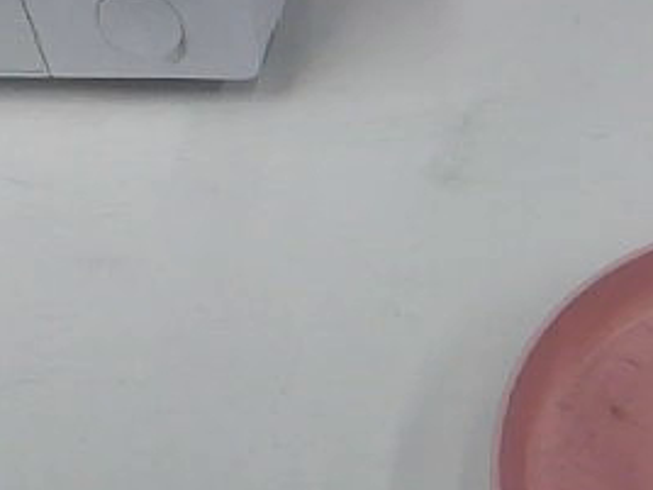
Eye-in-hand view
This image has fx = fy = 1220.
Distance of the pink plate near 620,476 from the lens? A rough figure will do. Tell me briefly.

Close to 39 centimeters.

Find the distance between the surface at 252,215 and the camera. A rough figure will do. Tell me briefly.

The depth is 50 centimeters.

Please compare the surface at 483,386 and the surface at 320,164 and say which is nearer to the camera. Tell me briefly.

The surface at 483,386.

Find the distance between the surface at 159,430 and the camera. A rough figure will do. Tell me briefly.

Somewhere near 43 centimeters.

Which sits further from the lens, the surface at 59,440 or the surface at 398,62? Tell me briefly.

The surface at 398,62 is further away.

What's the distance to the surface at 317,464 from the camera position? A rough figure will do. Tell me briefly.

Looks like 42 centimeters.

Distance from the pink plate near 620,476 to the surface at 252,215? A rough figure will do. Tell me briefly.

19 centimeters or so.

